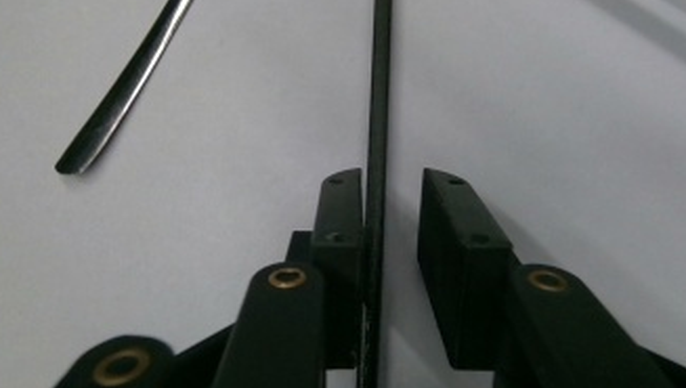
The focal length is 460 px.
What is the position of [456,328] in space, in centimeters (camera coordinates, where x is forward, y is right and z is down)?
(7.4, 1.8, 2.2)

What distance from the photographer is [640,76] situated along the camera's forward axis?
124mm

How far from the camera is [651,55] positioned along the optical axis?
12.6cm

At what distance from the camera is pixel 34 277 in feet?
0.403

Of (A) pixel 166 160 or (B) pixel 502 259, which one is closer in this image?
(B) pixel 502 259

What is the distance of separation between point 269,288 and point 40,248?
3.64 inches

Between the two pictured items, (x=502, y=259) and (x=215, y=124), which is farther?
(x=215, y=124)

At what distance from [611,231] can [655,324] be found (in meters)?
0.022

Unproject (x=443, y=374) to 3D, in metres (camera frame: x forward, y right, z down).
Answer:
(0.106, 0.023, 0.041)

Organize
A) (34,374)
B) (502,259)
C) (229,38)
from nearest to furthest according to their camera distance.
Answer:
(502,259), (34,374), (229,38)

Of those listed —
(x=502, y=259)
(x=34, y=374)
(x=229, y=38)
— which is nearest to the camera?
(x=502, y=259)

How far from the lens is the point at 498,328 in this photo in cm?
7.3

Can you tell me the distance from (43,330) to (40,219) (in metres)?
0.030

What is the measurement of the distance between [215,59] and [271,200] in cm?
5.0

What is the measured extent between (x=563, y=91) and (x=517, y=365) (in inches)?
3.43

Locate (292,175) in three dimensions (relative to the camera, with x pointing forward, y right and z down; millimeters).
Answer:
(125, -14, -5)

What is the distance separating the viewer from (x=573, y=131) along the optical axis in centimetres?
12.1

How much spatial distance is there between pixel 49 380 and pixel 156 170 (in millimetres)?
58

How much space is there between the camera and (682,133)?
0.387 ft

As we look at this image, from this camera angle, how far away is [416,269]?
0.110 m

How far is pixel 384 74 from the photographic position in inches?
5.16

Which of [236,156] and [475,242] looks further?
[236,156]

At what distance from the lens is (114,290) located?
0.120 m
